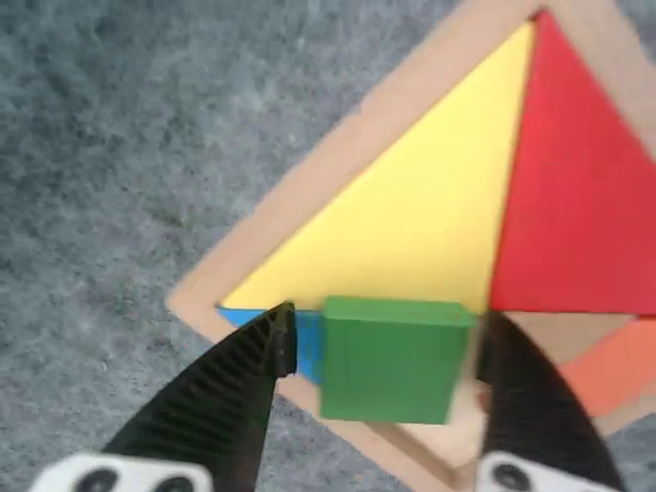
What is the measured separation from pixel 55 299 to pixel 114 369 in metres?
0.028

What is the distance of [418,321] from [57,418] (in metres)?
0.127

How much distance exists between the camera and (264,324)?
11.4 centimetres

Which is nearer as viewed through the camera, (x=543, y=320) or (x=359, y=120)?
(x=359, y=120)

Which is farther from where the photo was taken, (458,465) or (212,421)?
(458,465)

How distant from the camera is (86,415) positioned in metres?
0.155

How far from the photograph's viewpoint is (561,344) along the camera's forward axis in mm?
136

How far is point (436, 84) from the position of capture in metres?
0.105

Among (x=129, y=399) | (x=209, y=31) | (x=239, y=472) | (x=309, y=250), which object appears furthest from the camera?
(x=129, y=399)

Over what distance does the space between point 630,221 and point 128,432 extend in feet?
0.405

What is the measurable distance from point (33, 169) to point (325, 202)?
73 millimetres

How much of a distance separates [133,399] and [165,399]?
0.073 meters

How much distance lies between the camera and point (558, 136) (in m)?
0.110

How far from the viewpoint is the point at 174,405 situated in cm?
8.8

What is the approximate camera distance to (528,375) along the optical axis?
9.7 cm

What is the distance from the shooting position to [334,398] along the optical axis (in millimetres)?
131

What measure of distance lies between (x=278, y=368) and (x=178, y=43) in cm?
7.7

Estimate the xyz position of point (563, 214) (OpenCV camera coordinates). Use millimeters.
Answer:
(57, -8, 118)

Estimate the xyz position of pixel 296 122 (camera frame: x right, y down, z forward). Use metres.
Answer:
(-0.010, -0.030, 0.110)

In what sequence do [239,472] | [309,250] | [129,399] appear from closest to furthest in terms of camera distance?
[239,472] < [309,250] < [129,399]

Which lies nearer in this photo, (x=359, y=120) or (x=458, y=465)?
(x=359, y=120)

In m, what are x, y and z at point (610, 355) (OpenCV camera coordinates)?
(0.080, 0.032, 0.137)

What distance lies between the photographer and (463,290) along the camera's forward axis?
12.9cm
